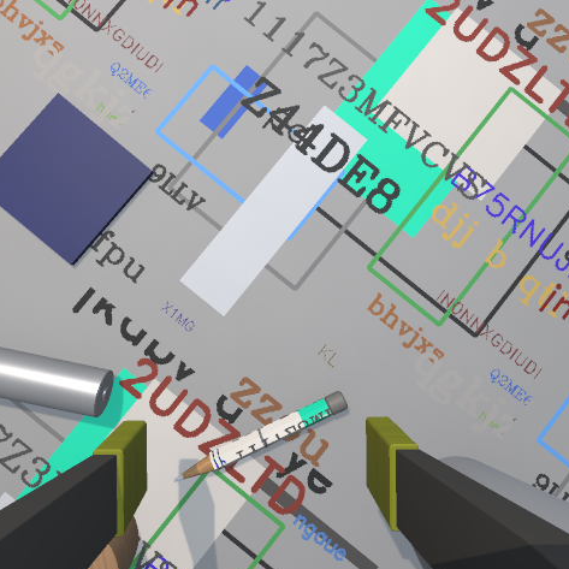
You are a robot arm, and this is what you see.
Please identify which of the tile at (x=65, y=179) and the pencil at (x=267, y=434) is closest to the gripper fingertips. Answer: The pencil.
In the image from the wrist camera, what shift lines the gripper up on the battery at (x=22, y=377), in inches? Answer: You'd go 4 inches to the left and 1 inch up.
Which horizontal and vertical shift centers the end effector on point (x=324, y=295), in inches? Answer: It needs 1 inch to the right and 2 inches up.
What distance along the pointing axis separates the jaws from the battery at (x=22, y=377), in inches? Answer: 1 inch along the approach axis.
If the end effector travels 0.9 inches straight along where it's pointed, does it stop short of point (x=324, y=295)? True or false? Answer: True.
